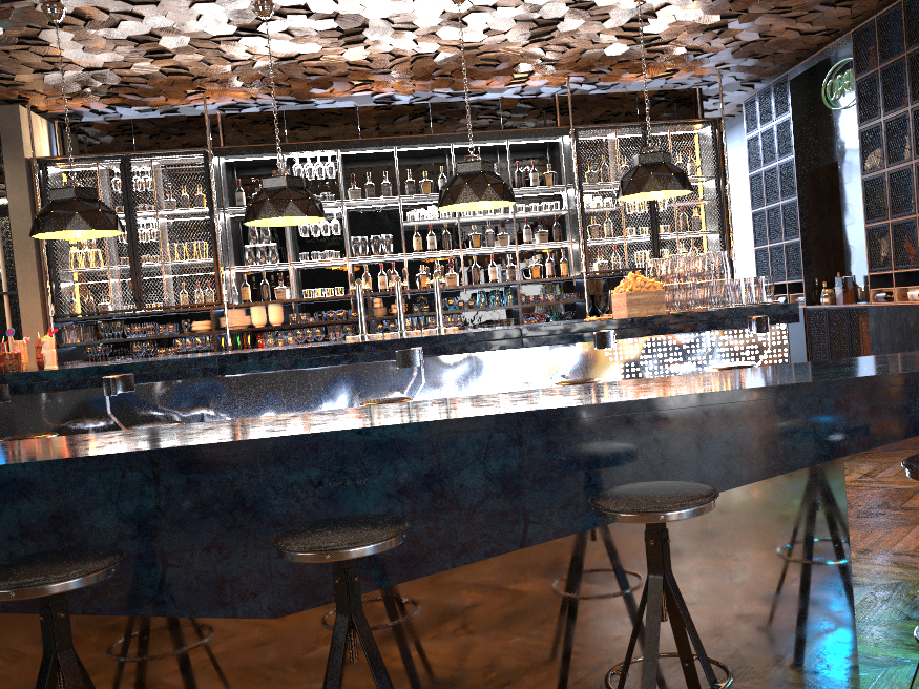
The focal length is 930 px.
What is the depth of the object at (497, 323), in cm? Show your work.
Endpoints: (478, 323), (517, 322)
Actual span ≈ 39.6 cm
Span in pixels = √((517 - 478)² + (323 - 322)²) = 39 px
Depth = focal length × actual span / span in pixels = 930 × 39.6 / 39 = 944.3 cm
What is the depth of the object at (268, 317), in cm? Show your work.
Endpoints: (250, 315), (283, 315)
Actual span ≈ 32.8 cm
Span in pixels = 283 - 250 = 33 px
Depth = focal length × actual span / span in pixels = 930 × 32.8 / 33 = 924.4 cm
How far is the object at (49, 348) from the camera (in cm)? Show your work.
Endpoints: (48, 328), (53, 369)
Actual span ≈ 27.6 cm
Span in pixels = √((53 - 48)² + (369 - 328)²) = 41 px
Depth = focal length × actual span / span in pixels = 930 × 27.6 / 41 = 626.0 cm
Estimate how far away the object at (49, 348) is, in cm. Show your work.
Endpoints: (48, 328), (53, 369)
Actual span ≈ 28.2 cm
Span in pixels = √((53 - 48)² + (369 - 328)²) = 41 px
Depth = focal length × actual span / span in pixels = 930 × 28.2 / 41 = 639.7 cm
